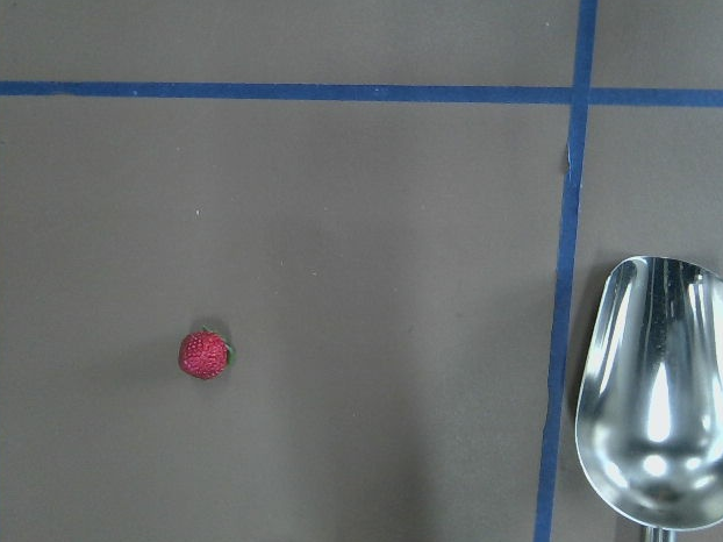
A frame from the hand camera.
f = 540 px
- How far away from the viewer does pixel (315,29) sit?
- It's 340 millimetres away.
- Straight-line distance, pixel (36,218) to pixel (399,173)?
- Looks like 259 millimetres.
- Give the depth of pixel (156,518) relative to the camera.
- Depth: 389 millimetres.
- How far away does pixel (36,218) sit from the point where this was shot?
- About 381 millimetres from the camera.
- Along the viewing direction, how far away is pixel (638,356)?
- The depth is 316 millimetres.
